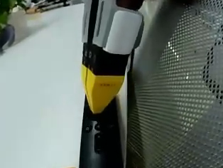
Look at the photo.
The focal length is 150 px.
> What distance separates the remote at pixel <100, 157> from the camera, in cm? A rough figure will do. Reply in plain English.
The camera sees the remote at pixel <100, 157> at a depth of 11 centimetres.
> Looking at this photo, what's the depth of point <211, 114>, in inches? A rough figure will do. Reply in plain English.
The estimated depth of point <211, 114> from the camera is 4 inches.
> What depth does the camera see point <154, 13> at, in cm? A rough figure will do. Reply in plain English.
The estimated depth of point <154, 13> from the camera is 20 centimetres.
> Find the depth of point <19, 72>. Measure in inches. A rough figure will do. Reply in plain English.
Along the camera's viewing axis, point <19, 72> is 11 inches out.
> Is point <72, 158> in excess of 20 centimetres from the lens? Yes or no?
No
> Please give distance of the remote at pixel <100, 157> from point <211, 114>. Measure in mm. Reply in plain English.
The distance separating the remote at pixel <100, 157> and point <211, 114> is roughly 95 millimetres.
